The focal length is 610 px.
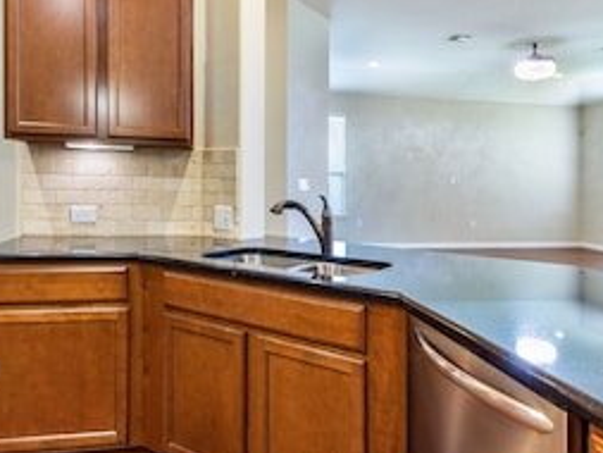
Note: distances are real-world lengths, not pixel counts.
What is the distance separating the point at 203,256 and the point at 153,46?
1.01 metres

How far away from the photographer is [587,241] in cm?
1052

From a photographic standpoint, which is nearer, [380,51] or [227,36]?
[227,36]

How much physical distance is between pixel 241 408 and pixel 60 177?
1.57 meters

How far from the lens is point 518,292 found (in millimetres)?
1719

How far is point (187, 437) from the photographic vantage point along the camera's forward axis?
2.41 metres

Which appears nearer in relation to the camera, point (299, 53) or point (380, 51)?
point (299, 53)

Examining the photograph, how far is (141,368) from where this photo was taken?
256cm

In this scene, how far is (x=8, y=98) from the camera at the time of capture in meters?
2.56

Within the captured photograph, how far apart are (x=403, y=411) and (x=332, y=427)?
26 centimetres

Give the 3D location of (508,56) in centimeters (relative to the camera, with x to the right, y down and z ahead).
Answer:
(249, -206, 708)

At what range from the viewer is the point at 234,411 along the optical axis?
2.22m

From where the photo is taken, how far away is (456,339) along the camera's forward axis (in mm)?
1440

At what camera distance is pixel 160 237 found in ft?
10.0

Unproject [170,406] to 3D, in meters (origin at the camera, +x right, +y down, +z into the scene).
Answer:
(-0.51, 0.68, 2.47)

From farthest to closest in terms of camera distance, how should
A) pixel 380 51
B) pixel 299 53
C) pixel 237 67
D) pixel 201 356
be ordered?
pixel 380 51, pixel 299 53, pixel 237 67, pixel 201 356

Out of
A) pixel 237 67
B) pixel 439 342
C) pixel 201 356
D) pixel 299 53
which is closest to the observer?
pixel 439 342

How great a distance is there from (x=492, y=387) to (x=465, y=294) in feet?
1.46

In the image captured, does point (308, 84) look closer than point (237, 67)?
No

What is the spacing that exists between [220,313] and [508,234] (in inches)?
361

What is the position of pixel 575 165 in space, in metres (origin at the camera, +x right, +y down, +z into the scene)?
(4.81, -1.11, 10.59)

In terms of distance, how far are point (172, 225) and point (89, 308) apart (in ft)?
2.39

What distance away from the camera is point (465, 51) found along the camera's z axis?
6873 millimetres
